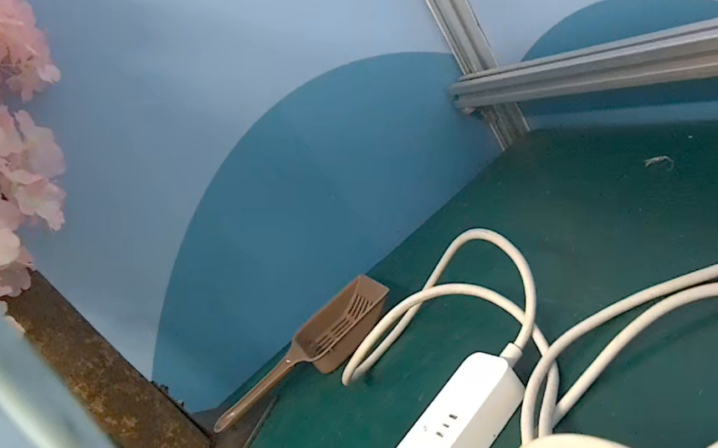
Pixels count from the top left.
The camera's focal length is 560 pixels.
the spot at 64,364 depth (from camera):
48.0 centimetres
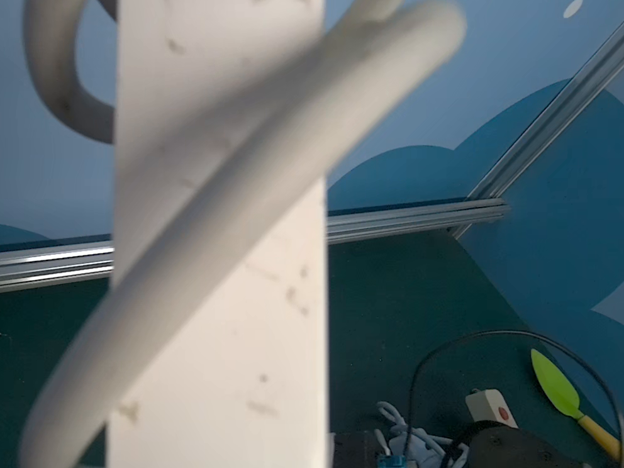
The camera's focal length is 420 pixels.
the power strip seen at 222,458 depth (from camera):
5.2 centimetres
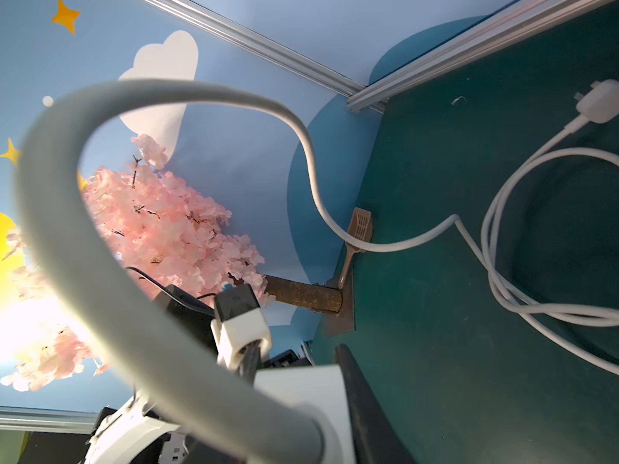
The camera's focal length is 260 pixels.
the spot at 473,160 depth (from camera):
42.1 centimetres
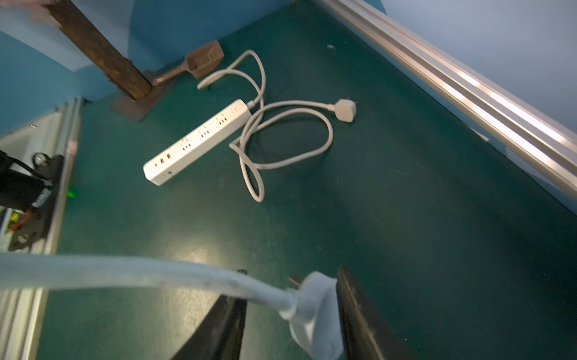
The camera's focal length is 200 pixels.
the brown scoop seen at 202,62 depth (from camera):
55.3 centimetres
